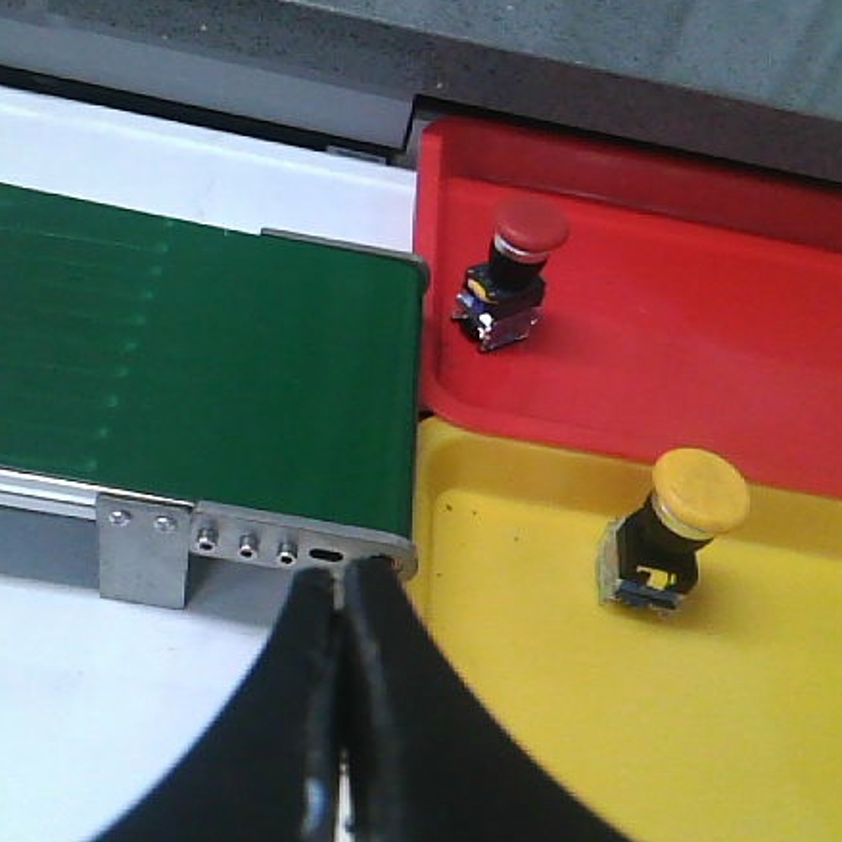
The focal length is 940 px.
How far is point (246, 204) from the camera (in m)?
0.55
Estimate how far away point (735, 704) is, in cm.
38.5
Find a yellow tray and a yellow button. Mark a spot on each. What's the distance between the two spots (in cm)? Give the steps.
Yellow tray: pixel (773, 722), depth ≈ 38.2 cm
Yellow button: pixel (701, 490), depth ≈ 35.8 cm
Gap across the image ≈ 10.3 cm
Depth gap = 38.2 - 35.8 = 2.4 cm
Distance = √(gap across the image² + depth gap²) = √(10.3² + 2.4²) = 10.6 cm
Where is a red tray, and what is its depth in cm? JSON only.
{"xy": [760, 319], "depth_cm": 55.2}
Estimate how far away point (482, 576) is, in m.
0.41
